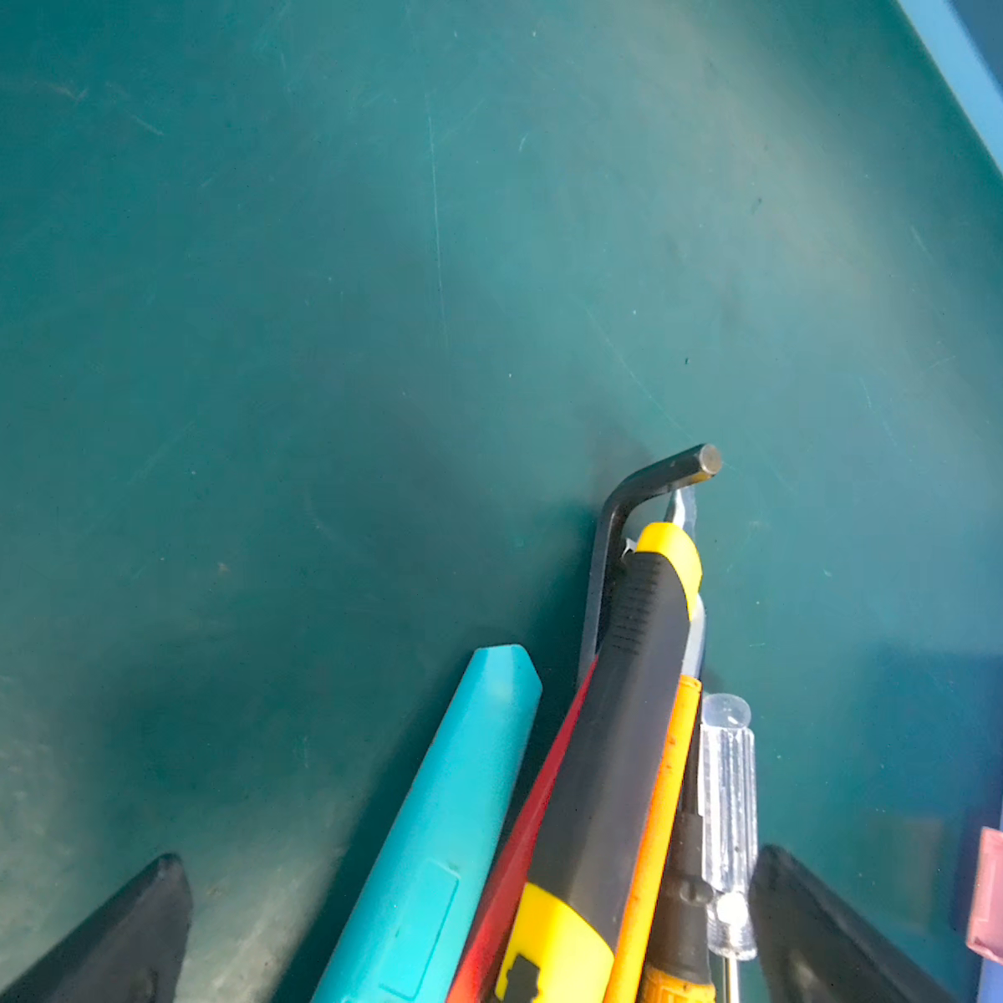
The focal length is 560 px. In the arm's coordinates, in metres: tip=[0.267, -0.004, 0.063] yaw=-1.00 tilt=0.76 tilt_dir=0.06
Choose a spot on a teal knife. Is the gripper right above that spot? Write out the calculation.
Teal knife: pixel (439, 826)
Where the gripper would land: (373, 791)
Error right in the picture ≈ 0.011 m
Error up in the picture ≈ -0.006 m
Picture right, in the arm's axes = (cos(yaw), sin(yaw)) = (cos(-1.00), sin(-1.00)) = (0.540, -0.841)
Picture up, in the arm's axes = (-sin(yaw), cos(yaw)) = (0.841, 0.540)
Move = error right × picture right + error up × picture up = 0.011 × (0.540, -0.841) + (-0.006) × (0.841, 0.540) = (0.001, -0.012) m
Target = tip + move = (0.267, -0.004) + (0.001, -0.012) = (0.268, -0.016) m
Length of the move = √(0.001² + (-0.012)²) = 0.012 m
Lined up (within 0.02 m)? 0.012 < 0.02, so yes
